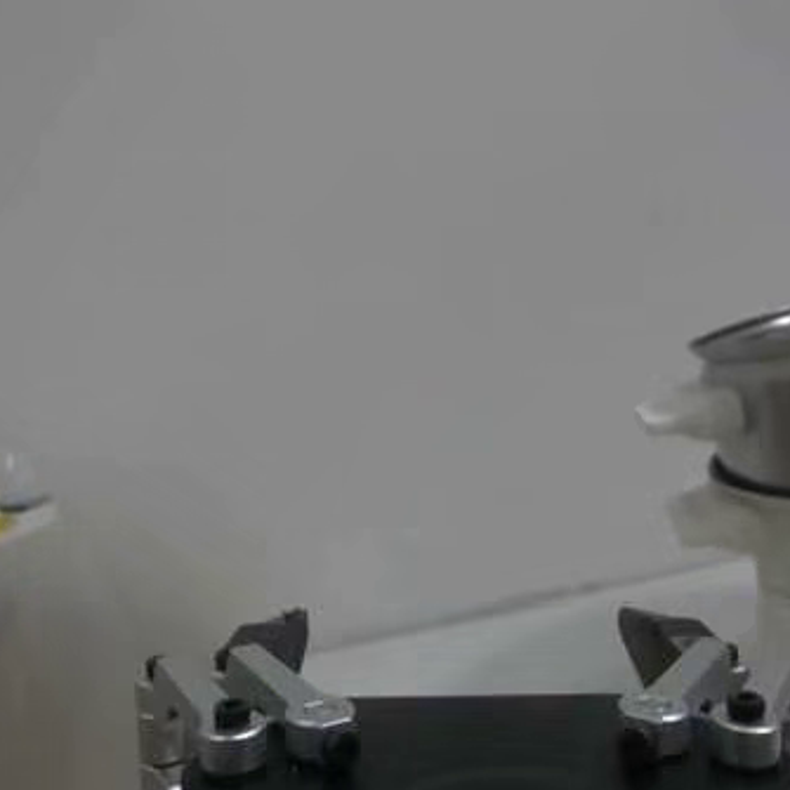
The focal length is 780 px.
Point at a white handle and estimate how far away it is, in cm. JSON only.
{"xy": [696, 413], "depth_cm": 38.5}
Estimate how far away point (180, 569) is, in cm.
77.6
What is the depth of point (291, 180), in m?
0.712
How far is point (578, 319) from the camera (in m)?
0.702
